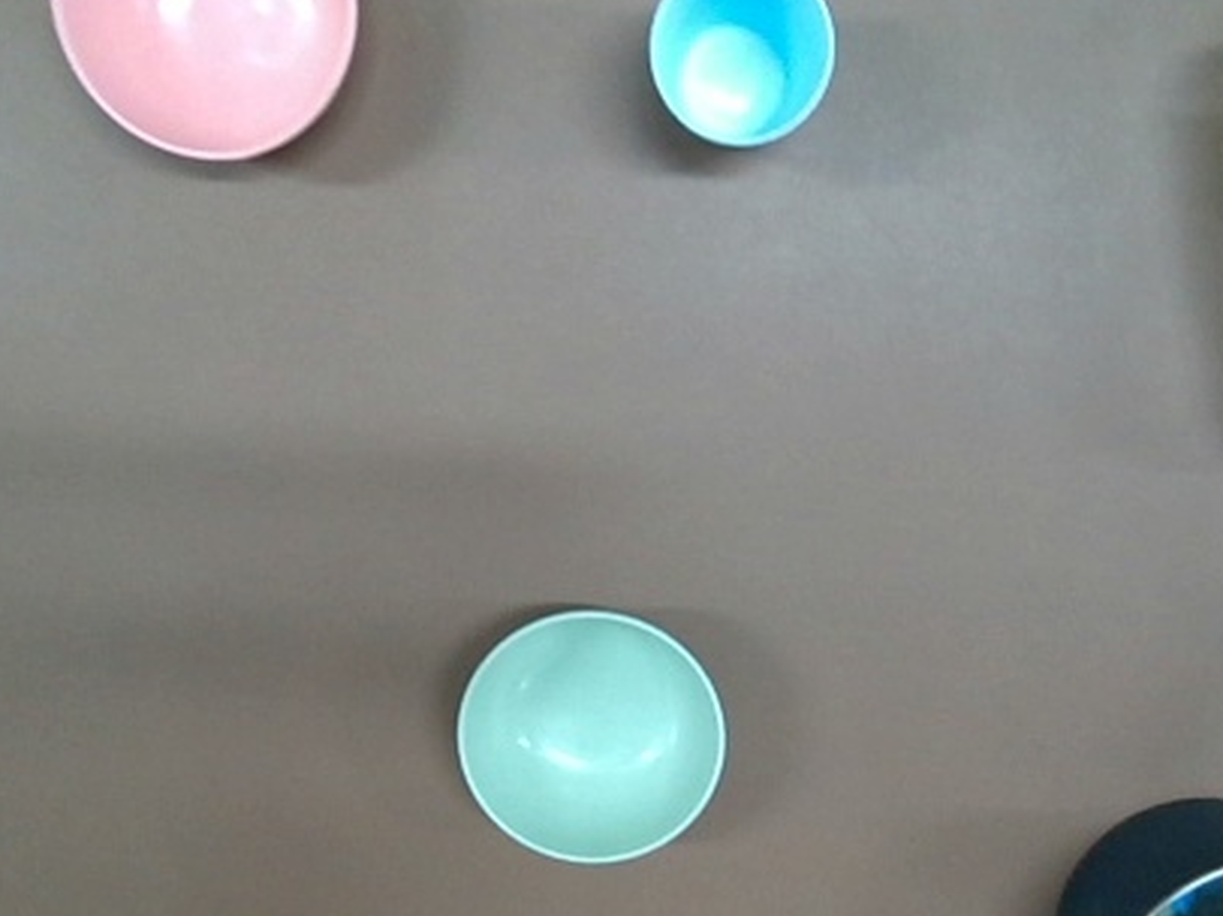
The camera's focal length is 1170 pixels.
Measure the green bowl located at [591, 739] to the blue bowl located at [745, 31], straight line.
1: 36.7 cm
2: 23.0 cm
1

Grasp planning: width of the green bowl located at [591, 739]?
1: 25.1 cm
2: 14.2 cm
2

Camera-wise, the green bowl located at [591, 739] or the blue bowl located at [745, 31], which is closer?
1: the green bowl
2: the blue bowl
2

